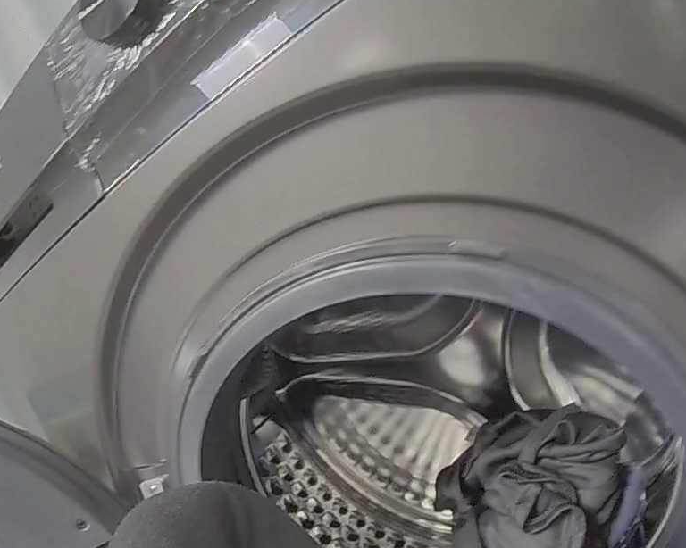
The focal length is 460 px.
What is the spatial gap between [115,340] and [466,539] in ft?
1.040

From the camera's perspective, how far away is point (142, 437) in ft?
0.963

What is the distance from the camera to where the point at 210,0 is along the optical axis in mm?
188

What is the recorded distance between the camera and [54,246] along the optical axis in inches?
10.53

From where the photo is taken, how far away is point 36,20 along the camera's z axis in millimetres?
878

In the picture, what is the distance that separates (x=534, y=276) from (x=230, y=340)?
14.9cm

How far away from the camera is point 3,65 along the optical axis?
0.932 m

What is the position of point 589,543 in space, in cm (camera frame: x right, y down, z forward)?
(20.1, 19.6, 31.9)

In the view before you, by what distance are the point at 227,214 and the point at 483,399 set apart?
0.358 m

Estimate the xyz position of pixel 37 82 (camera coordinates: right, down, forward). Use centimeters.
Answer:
(-18.8, -13.2, 24.6)

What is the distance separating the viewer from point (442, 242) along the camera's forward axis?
0.641 ft

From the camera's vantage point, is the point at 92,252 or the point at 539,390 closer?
the point at 92,252

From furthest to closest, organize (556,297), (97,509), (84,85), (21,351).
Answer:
(21,351) → (97,509) → (84,85) → (556,297)

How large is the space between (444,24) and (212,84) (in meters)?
0.104

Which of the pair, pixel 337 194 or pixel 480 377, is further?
pixel 480 377

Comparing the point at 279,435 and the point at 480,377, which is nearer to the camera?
the point at 480,377

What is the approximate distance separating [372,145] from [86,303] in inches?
8.09

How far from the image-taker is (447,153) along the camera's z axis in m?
0.190

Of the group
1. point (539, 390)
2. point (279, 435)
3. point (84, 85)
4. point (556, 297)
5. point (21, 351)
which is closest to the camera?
point (556, 297)

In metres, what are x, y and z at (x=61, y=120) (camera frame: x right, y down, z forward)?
(-0.160, -0.097, 0.234)

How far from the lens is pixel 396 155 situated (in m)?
0.197

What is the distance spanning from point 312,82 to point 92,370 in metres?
0.238

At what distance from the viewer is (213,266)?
241 millimetres
